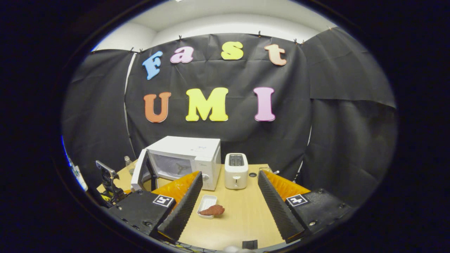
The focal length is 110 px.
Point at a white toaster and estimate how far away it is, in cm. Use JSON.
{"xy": [236, 170], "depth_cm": 53.7}
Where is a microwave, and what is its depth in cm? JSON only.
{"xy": [186, 158], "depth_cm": 51.0}
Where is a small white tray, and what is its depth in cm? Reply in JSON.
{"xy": [207, 202], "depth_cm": 45.1}
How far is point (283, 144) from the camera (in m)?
0.89
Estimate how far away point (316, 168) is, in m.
0.67
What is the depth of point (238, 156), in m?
0.69
